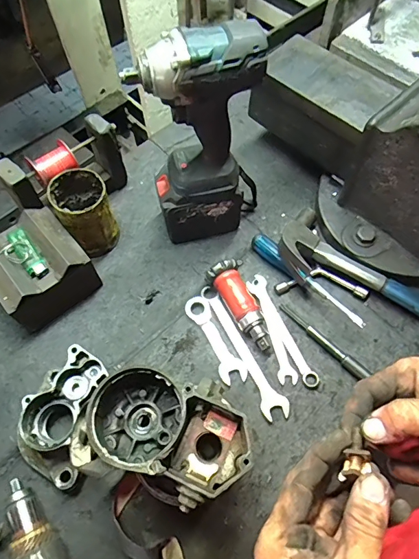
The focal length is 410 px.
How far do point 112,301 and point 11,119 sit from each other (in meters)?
1.09

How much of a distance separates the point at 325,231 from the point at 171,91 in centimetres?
32.0

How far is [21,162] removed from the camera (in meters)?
0.95

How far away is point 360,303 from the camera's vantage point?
586 millimetres

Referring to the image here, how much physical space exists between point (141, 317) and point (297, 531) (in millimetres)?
374

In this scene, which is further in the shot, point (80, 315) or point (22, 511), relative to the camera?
point (80, 315)

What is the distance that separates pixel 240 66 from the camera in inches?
16.09

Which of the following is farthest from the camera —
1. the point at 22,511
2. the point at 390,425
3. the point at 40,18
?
the point at 40,18

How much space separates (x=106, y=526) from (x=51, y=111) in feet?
4.33

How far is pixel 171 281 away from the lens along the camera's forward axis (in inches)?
23.99

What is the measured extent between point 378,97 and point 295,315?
31.8 centimetres

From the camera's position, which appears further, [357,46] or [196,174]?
[357,46]

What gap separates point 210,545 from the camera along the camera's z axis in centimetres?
46.4

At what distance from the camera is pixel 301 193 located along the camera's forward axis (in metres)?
0.68

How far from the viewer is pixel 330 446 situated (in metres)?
0.28

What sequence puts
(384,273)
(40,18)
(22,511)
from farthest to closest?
(40,18), (384,273), (22,511)

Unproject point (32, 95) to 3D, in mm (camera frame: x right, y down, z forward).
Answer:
(-600, -623, 1402)

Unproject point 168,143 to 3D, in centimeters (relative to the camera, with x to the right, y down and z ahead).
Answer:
(-7.3, -24.3, 73.7)

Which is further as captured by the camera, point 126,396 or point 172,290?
point 172,290

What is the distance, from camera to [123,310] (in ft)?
1.94

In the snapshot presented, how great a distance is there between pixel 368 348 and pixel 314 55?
0.43 metres

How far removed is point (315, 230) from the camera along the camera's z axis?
648 mm

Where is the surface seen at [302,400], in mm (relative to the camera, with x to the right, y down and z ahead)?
(119, 155, 530)
